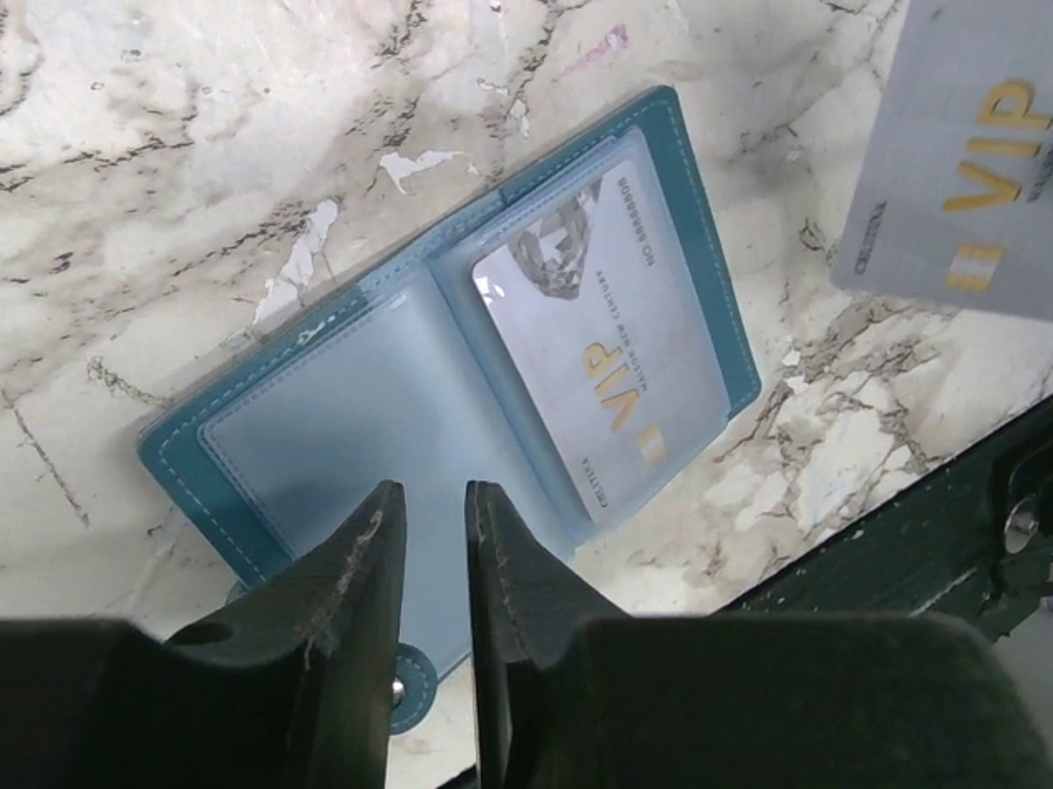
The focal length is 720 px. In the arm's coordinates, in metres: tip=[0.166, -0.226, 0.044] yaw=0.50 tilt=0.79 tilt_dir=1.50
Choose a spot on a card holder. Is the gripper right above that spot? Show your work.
Card holder: pixel (397, 390)
Where the gripper would land: (390, 462)
Offset right in the image ≈ 0.003 m
Offset up in the image ≈ 0.018 m
Image right, in the arm's axes = (cos(yaw), sin(yaw)) = (cos(0.50), sin(0.50)) = (0.878, 0.479)
Image up, in the arm's axes = (-sin(yaw), cos(yaw)) = (-0.479, 0.878)
Move = offset right × image right + offset up × image up = 0.003 × (0.878, 0.479) + 0.018 × (-0.479, 0.878) = (-0.006, 0.017) m
Goal = tip + move = (0.166, -0.226) + (-0.006, 0.017) = (0.160, -0.209) m
Length of the move = √((-0.006)² + 0.017²) = 0.018 m
Lined up (within 0.02 m)? 0.018 < 0.02, so yes
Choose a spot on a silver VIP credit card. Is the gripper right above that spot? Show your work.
Silver VIP credit card: pixel (587, 294)
Where the gripper would land: (390, 462)
Offset right in the image ≈ 0.053 m
Offset up in the image ≈ 0.038 m
Image right, in the arm's axes = (cos(yaw), sin(yaw)) = (cos(0.50), sin(0.50)) = (0.878, 0.479)
Image up, in the arm's axes = (-sin(yaw), cos(yaw)) = (-0.479, 0.878)
Move = offset right × image right + offset up × image up = 0.053 × (0.878, 0.479) + 0.038 × (-0.479, 0.878) = (0.028, 0.059) m
Goal = tip + move = (0.166, -0.226) + (0.028, 0.059) = (0.194, -0.167) m
Length of the move = √(0.028² + 0.059²) = 0.065 m
Lined up (within 0.02 m)? 0.065 ≥ 0.02, so no
